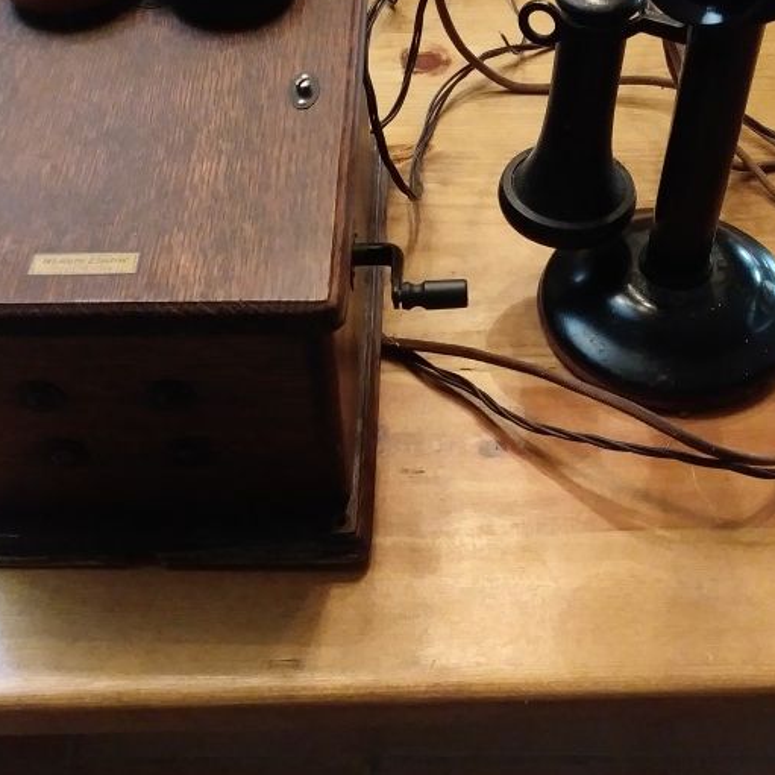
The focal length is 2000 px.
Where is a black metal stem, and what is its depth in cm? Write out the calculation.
Position in the image: (699, 150)
Edges: (668, 287), (731, 25)
Size in pixels = √((731 - 668)² + (287 - 25)²) = 269 px
Physical size ≈ 12.3 cm
Depth = focal length × physical size / size in pixels = 2000 × 12.3 / 269 = 91.4 cm
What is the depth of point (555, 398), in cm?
97.9
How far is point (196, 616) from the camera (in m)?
0.90
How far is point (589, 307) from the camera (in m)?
0.98
